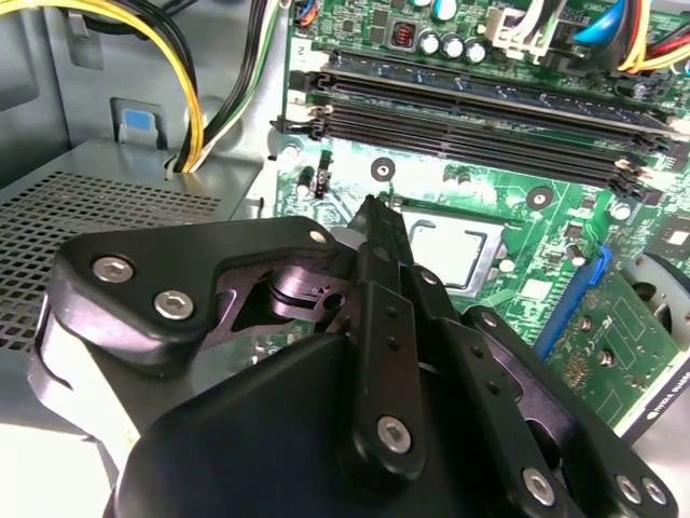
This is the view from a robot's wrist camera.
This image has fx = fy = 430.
Tell me which of the surface at (541, 383) and the surface at (550, 502) sits nearer to the lens.
The surface at (550, 502).
What is the distance between the surface at (574, 89) and the surface at (651, 215), measured point to point?
Roughly 7.6 centimetres.
I'd like the distance from the camera to the surface at (619, 352).
Roughly 18.2 centimetres.
Tell me whether the surface at (18, 314) is closer to the camera than the surface at (601, 126). (yes/no)
Yes.
